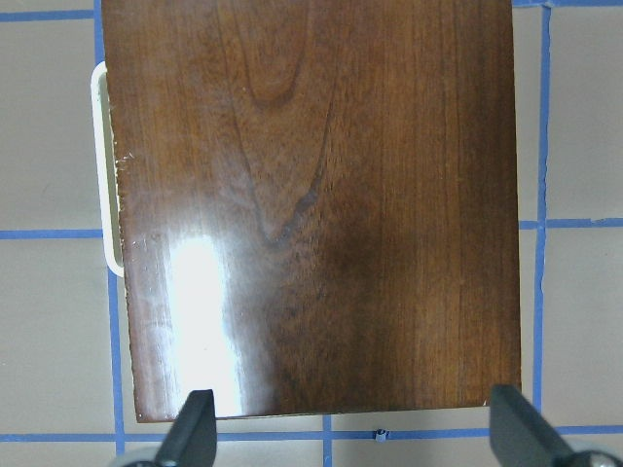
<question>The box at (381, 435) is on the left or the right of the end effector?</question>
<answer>Going by the photo, right.</answer>
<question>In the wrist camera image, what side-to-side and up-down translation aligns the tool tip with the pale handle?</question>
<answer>The move is 192 mm left and 91 mm up.</answer>
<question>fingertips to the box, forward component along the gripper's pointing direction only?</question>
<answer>Approx. 340 mm.</answer>
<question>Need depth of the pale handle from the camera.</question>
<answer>It's 380 mm away.</answer>
